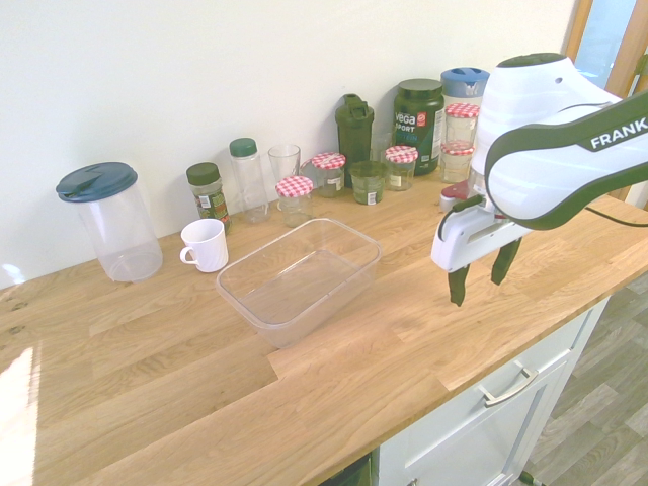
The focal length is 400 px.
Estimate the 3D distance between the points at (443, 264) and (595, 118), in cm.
26.1
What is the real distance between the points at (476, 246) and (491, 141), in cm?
14.4
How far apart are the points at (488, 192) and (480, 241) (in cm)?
7.2
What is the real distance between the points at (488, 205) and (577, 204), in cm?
16.8
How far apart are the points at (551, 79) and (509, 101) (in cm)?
4.2
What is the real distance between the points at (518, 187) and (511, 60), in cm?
16.4
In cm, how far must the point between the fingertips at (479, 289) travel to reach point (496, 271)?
4.2
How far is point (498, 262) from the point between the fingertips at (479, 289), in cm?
5.2
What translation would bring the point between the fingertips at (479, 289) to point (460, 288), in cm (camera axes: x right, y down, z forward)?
-4.6, -0.7, -4.6
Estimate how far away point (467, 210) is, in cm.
51.6
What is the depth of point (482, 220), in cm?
51.8
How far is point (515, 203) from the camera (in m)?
0.376
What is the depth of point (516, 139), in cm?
36.5
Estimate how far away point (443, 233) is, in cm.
51.6
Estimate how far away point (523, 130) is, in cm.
36.4
